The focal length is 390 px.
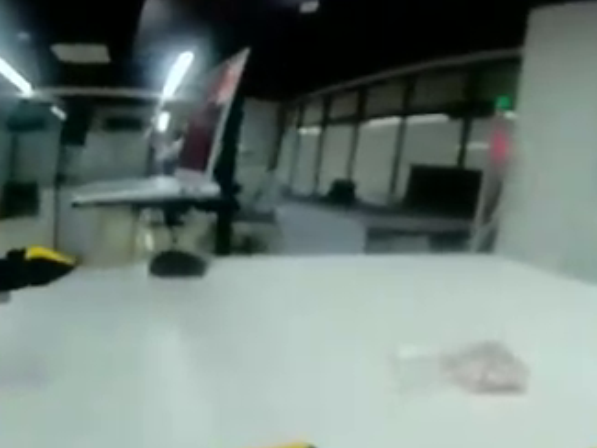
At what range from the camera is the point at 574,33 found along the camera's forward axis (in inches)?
89.61

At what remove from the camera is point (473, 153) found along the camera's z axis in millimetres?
3816

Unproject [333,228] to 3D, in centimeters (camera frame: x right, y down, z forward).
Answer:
(22.3, 3.0, 247.2)

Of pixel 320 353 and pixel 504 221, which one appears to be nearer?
pixel 320 353

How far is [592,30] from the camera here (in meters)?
2.146

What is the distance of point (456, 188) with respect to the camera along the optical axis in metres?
3.118

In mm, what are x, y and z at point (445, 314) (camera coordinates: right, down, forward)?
(201, 126, 498)

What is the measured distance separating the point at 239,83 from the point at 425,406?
1.896 ft

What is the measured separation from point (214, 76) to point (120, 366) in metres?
0.661

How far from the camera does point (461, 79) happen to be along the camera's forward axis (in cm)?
392.6

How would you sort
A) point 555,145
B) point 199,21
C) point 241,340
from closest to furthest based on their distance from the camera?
1. point 241,340
2. point 199,21
3. point 555,145

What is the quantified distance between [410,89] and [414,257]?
13.499ft

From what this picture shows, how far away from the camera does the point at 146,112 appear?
5.108 metres

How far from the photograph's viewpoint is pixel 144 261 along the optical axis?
0.689 metres

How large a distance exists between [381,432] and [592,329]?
0.430 metres

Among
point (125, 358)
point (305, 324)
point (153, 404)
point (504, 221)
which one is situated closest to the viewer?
point (153, 404)

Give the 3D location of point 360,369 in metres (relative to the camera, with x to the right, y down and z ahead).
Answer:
(0.053, 0.133, 0.334)

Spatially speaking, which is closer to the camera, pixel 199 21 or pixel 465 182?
pixel 199 21

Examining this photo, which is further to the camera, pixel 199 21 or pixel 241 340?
pixel 199 21

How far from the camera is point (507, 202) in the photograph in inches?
107.84

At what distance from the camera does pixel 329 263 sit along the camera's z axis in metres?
0.784

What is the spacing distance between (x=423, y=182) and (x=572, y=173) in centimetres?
144.2

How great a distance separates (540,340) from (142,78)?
18.495 ft
